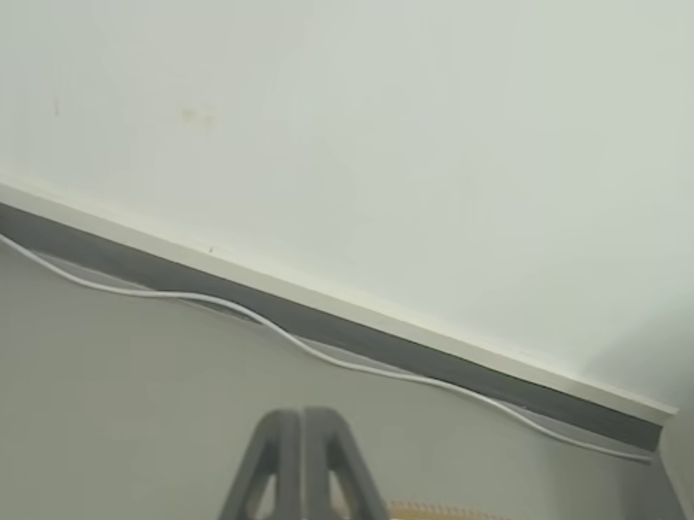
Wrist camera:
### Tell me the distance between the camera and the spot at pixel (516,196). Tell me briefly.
72.7cm from the camera.

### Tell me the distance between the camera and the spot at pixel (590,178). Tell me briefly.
71.0cm from the camera.

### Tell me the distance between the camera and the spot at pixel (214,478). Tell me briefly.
61.8cm from the camera.

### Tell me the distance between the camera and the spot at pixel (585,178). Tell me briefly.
71.1cm from the camera.

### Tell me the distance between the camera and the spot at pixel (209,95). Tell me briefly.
67.9cm from the camera.

